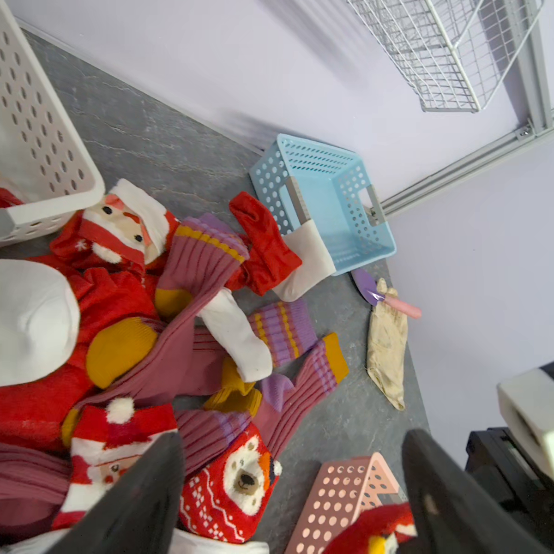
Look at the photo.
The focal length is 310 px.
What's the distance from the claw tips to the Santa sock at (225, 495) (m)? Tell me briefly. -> Roughly 0.226 m.
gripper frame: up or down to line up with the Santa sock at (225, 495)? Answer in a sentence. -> Go down.
